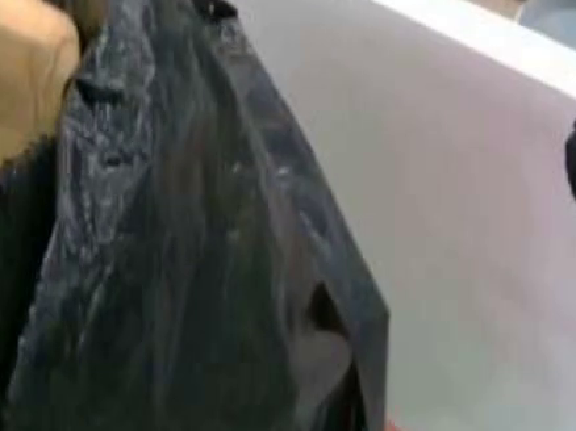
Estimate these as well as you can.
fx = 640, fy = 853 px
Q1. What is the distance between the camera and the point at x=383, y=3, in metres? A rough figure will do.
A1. It's about 0.36 metres away.

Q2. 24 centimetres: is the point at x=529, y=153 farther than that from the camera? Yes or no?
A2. yes

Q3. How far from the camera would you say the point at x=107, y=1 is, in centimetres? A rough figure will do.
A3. It's roughly 14 centimetres from the lens.

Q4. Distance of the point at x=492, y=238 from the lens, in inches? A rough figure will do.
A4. Around 16 inches.

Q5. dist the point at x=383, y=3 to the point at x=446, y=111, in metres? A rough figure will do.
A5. ~0.06 metres

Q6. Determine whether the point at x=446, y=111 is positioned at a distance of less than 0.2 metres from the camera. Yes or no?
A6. no

